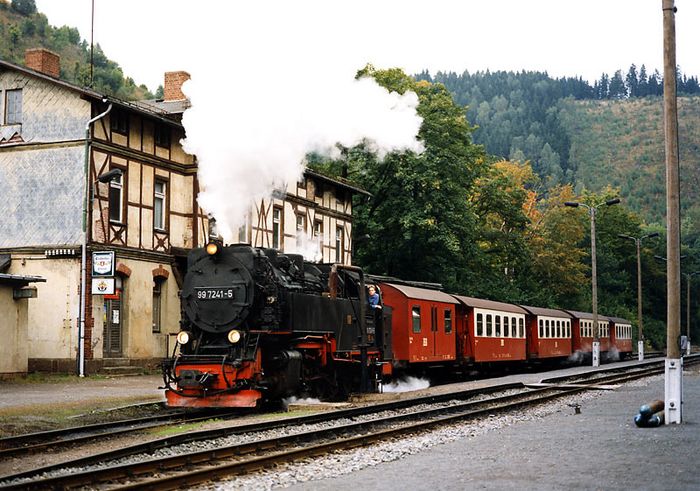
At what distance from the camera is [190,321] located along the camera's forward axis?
1727 cm

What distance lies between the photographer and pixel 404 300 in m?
23.8

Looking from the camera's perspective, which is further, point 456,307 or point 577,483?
point 456,307

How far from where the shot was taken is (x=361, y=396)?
20.1 m

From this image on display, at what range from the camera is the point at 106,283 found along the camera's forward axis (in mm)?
25250

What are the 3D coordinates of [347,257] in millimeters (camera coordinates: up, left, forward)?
(-545, 114, 41875)

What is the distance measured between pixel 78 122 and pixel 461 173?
2075 centimetres

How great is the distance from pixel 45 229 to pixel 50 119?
3.38 metres

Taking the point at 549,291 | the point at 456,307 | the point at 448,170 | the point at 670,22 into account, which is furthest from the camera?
the point at 549,291

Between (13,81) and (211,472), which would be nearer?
(211,472)

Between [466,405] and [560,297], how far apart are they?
48207mm

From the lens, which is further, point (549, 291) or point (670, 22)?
point (549, 291)

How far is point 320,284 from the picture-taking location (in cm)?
1895

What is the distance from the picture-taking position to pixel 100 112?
2762cm

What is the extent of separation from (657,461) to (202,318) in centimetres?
909

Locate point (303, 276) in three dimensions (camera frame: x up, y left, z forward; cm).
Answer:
(-62, 92, 1830)

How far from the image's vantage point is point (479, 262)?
51469mm

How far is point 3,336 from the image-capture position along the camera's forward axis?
79.5 ft

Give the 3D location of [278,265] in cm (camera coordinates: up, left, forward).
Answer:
(-38, 136, 1759)

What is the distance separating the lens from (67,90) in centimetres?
2786

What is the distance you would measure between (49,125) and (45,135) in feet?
1.12

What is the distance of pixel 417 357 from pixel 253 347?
28.3 ft

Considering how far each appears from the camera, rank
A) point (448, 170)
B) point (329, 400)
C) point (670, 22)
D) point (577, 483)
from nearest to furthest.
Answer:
point (577, 483), point (670, 22), point (329, 400), point (448, 170)
